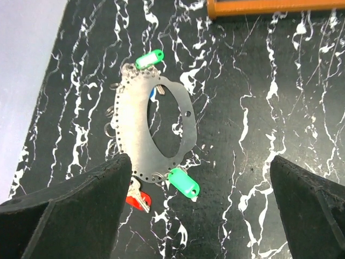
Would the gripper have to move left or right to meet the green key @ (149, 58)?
left
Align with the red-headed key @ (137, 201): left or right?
left
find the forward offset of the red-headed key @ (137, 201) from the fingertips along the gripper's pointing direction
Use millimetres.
roughly 48 millimetres
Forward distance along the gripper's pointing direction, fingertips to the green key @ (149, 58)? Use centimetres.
roughly 24.5 centimetres
